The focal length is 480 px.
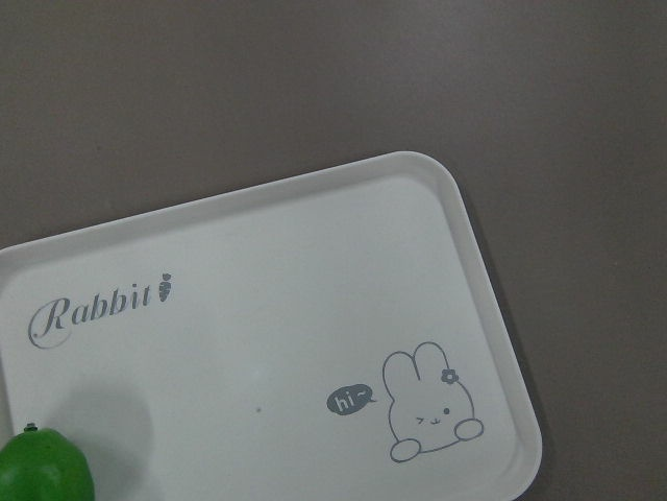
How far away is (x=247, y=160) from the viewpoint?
319mm

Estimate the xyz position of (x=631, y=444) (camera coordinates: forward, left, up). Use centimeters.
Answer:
(30.3, -18.7, -12.0)

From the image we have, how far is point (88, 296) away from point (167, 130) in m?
0.117

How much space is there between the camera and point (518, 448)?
29.6 cm

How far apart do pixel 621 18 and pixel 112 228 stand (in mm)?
392

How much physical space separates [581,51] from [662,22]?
0.242 feet

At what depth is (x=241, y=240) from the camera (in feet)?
1.010

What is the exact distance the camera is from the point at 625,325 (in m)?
0.317

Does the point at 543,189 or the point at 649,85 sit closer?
the point at 543,189

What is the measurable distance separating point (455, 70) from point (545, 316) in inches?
7.08

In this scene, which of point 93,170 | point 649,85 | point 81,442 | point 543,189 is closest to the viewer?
point 81,442

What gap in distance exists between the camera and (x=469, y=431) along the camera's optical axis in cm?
29.6

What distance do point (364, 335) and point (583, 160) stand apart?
0.196 m

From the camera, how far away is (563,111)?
343 millimetres

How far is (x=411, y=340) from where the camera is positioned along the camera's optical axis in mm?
304

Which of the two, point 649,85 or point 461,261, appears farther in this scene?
point 649,85

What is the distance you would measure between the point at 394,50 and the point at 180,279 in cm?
21.4

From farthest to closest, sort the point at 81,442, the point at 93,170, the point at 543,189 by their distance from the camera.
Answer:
the point at 543,189, the point at 93,170, the point at 81,442

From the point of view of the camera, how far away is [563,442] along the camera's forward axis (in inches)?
11.82

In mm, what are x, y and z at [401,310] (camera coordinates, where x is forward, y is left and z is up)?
(307, -43, -36)

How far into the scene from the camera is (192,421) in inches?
11.22

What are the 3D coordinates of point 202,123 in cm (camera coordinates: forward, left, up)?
(32.2, 8.7, 8.6)
